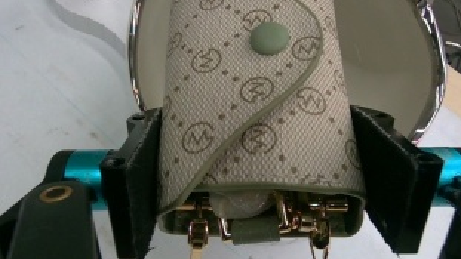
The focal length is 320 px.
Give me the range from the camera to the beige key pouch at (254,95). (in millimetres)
approx. 88 mm
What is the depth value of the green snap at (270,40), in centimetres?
approx. 9.2 cm
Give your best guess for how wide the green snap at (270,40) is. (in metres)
approx. 0.011 m
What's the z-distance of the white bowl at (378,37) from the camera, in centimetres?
approx. 14.2 cm
